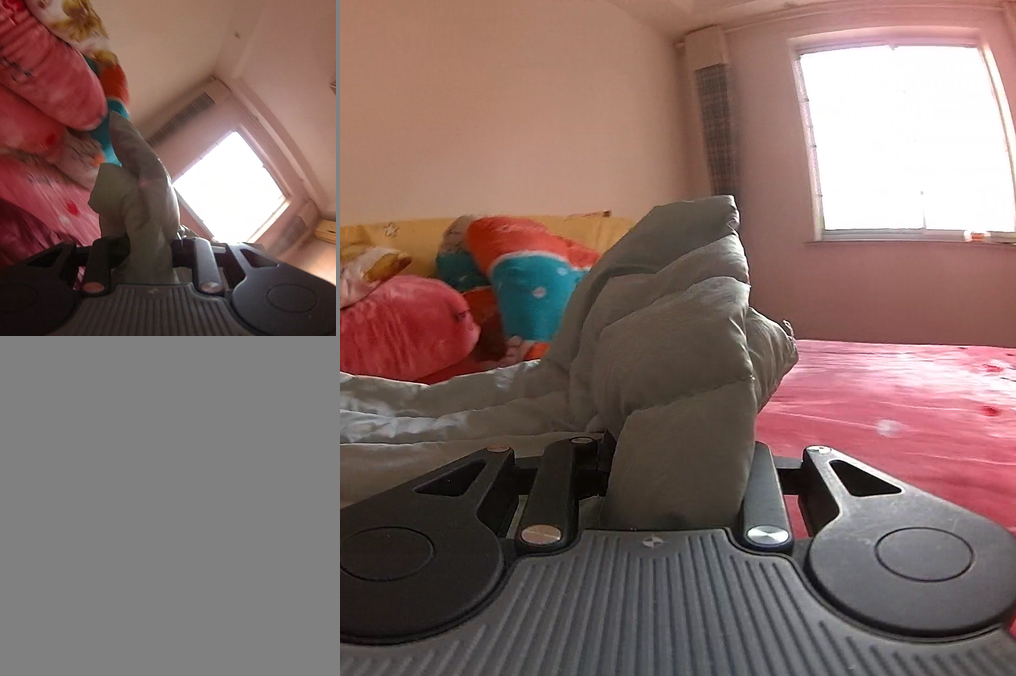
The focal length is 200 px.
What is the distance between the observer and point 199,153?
8.093 ft

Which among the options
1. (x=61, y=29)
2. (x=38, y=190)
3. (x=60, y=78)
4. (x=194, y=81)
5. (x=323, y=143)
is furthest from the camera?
(x=194, y=81)

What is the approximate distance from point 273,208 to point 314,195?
658 millimetres

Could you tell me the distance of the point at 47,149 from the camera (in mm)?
514

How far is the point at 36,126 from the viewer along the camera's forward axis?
0.41 m

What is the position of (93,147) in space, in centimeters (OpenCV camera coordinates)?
(-24.6, -7.0, 64.0)

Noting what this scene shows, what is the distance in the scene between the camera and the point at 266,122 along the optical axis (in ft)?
7.62

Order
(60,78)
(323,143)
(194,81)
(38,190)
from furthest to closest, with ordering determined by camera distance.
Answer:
(194,81), (323,143), (38,190), (60,78)

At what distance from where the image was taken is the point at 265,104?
2.30 meters

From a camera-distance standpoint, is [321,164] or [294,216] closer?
[321,164]

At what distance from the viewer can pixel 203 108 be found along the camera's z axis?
247.1 centimetres

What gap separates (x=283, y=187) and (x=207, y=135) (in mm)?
1296

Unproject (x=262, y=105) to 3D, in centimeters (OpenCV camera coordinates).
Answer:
(121.2, -81.1, 231.6)

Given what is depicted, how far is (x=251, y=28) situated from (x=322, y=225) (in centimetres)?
258.9

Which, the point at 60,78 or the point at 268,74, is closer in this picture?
the point at 60,78

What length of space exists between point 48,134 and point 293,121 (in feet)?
8.09

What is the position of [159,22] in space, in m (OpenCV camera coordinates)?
(-0.030, -1.002, 1.128)

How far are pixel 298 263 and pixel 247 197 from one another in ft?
3.87

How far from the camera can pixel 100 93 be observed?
52.2cm

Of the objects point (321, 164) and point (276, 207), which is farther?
point (276, 207)

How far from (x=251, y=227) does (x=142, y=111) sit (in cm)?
197.3

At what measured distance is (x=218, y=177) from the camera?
8.227ft

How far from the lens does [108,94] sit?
717mm
